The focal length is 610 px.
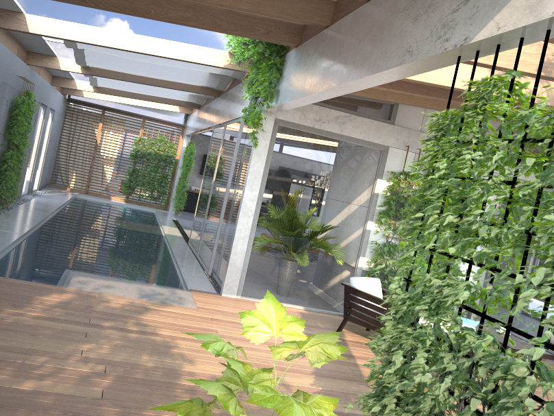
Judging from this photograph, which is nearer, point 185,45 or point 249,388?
point 249,388

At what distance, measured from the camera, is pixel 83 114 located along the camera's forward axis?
21.4 metres

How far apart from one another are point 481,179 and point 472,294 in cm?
59

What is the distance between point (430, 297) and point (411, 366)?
0.38 metres

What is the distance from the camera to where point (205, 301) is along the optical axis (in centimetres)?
809

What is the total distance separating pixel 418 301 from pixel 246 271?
5668mm

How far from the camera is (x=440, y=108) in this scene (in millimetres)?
8724

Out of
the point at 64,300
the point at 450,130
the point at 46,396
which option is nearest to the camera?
the point at 450,130

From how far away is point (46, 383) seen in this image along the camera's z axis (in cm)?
431

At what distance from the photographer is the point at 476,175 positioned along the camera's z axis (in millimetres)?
3084

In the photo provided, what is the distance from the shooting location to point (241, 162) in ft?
32.5

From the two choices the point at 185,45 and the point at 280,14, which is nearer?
the point at 280,14

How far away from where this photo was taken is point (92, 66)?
13.2 meters

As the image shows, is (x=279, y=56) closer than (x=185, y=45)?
Yes

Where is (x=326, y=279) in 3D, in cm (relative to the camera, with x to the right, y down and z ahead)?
(74, 108, 913)

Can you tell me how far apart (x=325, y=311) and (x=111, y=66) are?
22.3ft

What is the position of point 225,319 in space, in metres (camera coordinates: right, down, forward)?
(-0.62, 1.34, 7.38)

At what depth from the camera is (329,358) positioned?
1.23m

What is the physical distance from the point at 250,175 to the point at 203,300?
1.88m

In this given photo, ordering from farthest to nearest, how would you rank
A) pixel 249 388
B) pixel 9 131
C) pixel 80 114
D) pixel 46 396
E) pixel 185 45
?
pixel 80 114 > pixel 9 131 > pixel 185 45 > pixel 46 396 > pixel 249 388

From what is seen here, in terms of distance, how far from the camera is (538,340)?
2.36 meters

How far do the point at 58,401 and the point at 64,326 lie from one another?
68.3 inches

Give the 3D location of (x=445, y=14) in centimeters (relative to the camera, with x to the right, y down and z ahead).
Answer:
(103, -118, 368)
